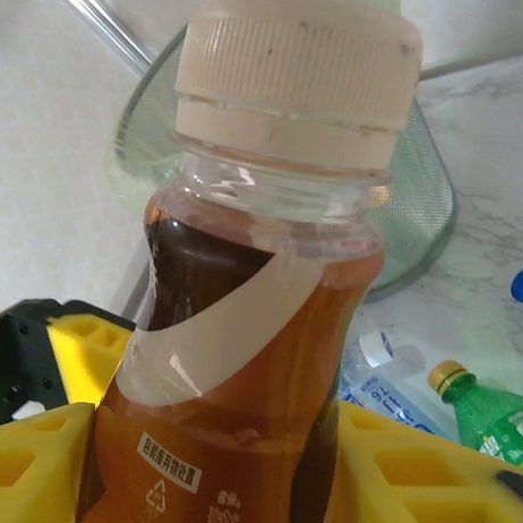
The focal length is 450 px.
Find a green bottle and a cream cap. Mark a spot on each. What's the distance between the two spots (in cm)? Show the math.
Green bottle: pixel (500, 423), depth: about 29.7 cm
Cream cap: pixel (299, 76), depth: about 5.3 cm
Difference across the image: about 23.4 cm
Depth difference = 29.7 - 5.3 = 24.4 cm
Total distance = sqrt(difference across the image^2 + depth difference^2) = sqrt(23.4^2 + 24.4^2) = 33.8 cm
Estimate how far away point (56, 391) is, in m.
0.186
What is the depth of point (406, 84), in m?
0.057
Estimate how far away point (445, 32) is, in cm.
55.5
